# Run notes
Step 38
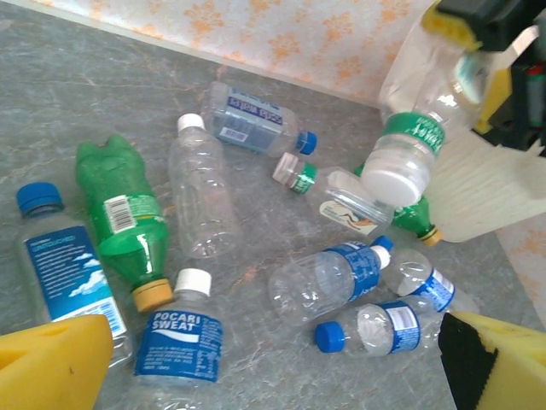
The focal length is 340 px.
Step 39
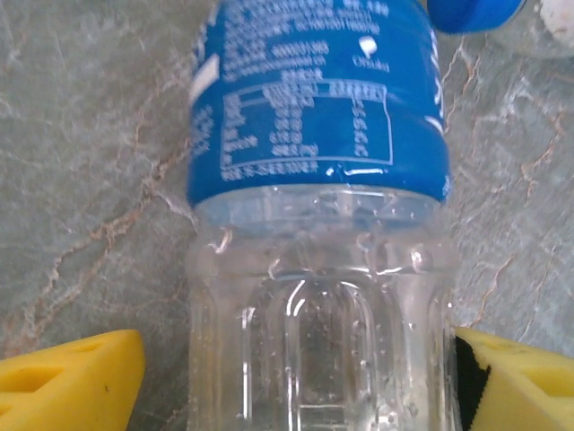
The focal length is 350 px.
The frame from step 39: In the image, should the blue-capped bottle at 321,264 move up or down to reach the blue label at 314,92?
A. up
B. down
A

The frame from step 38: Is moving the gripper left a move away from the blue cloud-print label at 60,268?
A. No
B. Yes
A

